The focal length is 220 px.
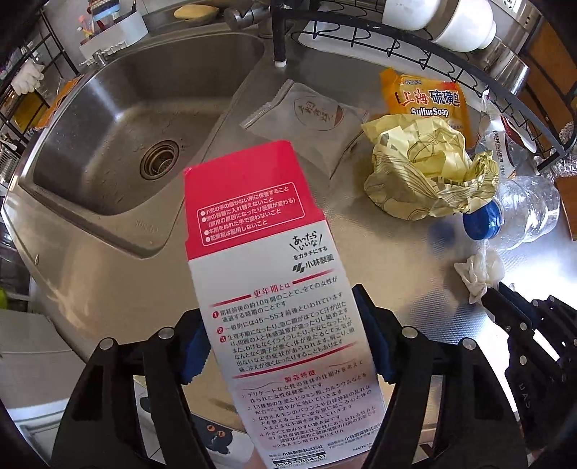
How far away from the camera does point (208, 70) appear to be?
0.357 m

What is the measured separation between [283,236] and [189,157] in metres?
0.440

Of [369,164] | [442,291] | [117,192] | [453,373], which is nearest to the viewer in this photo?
[453,373]

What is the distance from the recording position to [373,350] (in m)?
0.074

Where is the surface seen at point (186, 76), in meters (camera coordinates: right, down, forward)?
(-0.234, -0.356, 0.374)

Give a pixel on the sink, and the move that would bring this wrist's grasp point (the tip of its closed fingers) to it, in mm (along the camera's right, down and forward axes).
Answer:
(119, 119), offset (-493, -364, 313)

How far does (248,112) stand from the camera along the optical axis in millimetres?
174

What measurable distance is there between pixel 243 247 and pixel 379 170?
0.280 ft

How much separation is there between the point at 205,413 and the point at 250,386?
0.092 meters

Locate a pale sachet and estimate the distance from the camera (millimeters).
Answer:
(307, 122), 143 millimeters

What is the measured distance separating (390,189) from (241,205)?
0.302ft

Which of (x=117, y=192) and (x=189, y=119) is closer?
(x=117, y=192)

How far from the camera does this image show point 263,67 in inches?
7.75

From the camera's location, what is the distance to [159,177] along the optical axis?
0.423 meters

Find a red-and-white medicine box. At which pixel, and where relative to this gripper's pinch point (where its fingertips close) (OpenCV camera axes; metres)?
[260, 274], offset (-0.010, -0.020, -0.051)

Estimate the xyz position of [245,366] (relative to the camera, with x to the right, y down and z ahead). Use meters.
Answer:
(-0.016, 0.049, 0.070)

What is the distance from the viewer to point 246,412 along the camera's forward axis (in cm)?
6.3

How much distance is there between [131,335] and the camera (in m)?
0.123

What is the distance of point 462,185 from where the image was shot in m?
0.098

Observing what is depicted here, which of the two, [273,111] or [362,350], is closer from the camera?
[362,350]
